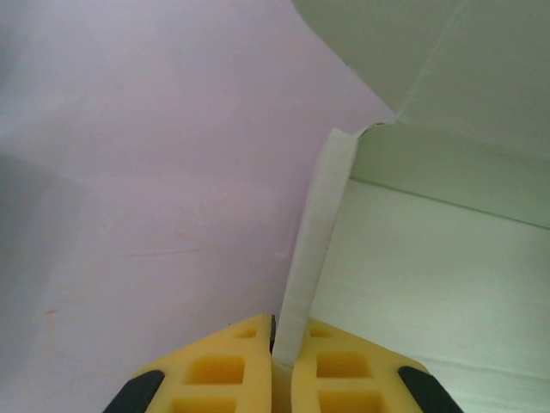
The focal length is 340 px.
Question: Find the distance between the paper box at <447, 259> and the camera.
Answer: 114 mm

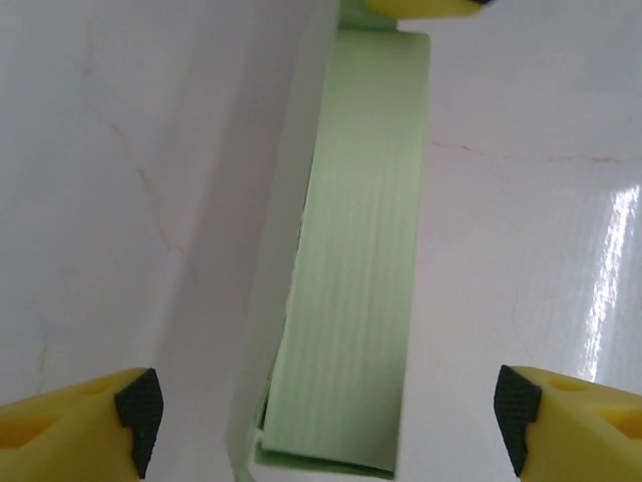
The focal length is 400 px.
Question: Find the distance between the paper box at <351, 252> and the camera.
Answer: 123 mm

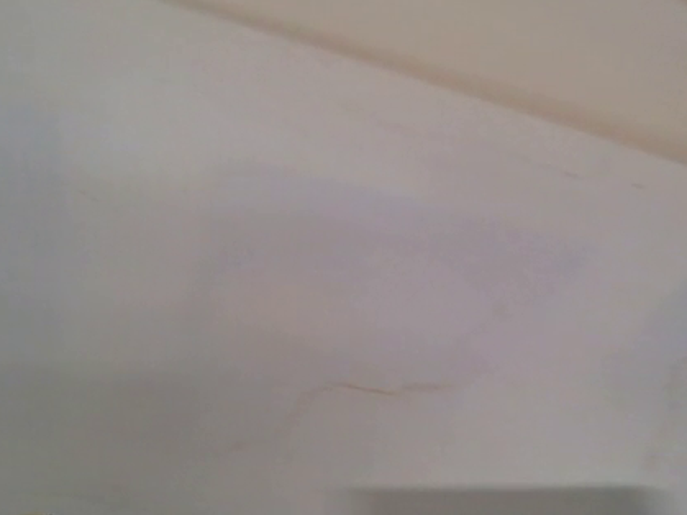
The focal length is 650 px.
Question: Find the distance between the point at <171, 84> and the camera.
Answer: 409 mm

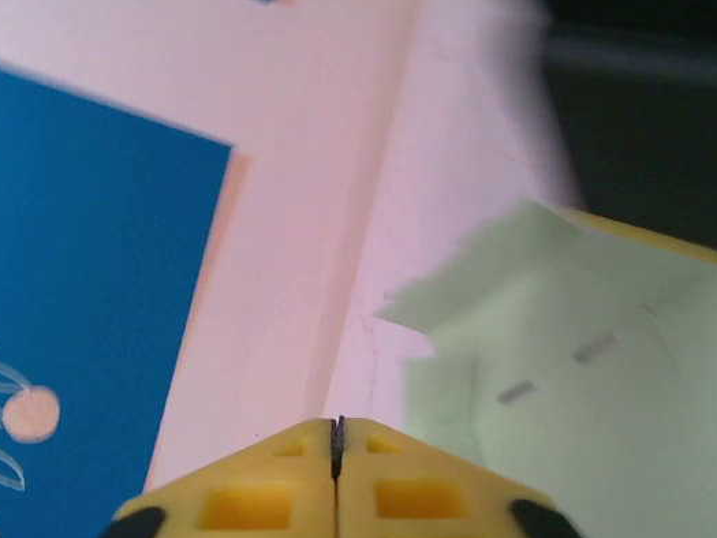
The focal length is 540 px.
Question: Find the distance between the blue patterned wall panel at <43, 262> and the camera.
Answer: 365 mm

